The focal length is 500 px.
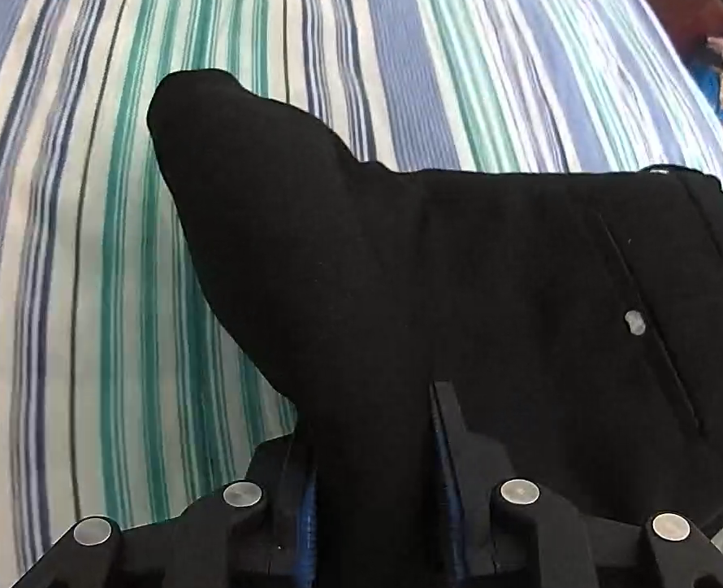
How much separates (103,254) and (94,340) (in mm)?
42

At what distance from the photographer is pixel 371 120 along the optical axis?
31.6 cm

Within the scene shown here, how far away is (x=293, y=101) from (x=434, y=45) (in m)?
0.156

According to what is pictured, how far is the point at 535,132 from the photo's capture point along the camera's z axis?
1.289ft

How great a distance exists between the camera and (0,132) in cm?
20.9

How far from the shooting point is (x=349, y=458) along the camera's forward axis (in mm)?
100

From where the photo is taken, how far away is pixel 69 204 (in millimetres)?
214

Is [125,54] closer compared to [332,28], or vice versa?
[125,54]

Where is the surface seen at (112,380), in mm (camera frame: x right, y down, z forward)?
(-106, 38, 193)

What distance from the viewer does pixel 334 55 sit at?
324 mm

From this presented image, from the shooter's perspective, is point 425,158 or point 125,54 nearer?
point 125,54

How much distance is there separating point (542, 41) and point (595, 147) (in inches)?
5.36

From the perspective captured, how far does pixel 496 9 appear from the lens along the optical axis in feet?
1.462

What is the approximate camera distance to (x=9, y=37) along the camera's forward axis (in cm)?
22.3

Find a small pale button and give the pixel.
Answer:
[635,323]

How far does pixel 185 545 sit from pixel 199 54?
29.3cm

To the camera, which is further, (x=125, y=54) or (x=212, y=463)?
(x=125, y=54)

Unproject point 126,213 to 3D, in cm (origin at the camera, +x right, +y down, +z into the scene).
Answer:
(-11.6, -3.8, 22.4)
